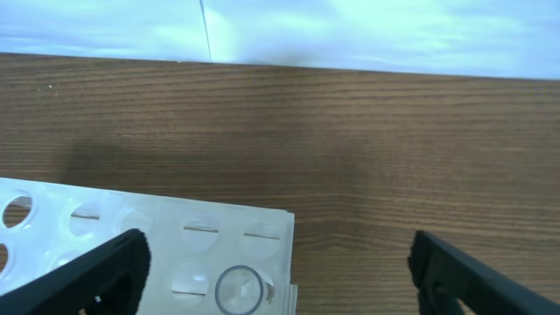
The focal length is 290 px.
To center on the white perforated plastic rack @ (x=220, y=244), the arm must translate left.
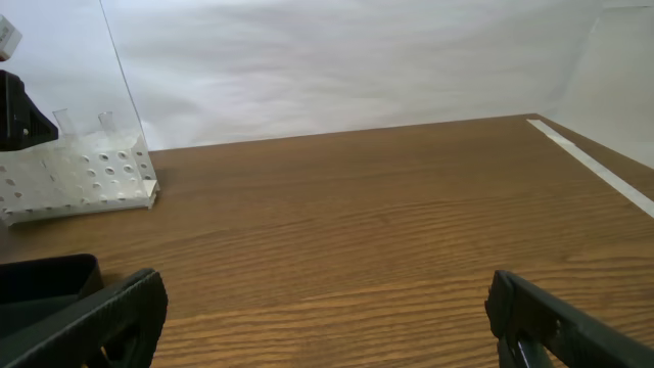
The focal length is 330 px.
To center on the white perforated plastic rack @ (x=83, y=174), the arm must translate left.
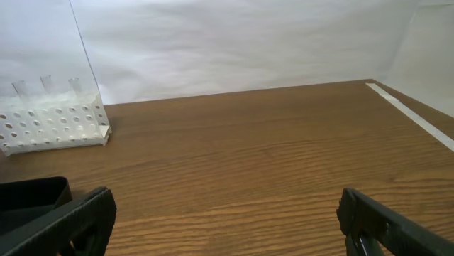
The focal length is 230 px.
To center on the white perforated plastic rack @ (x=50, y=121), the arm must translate left.
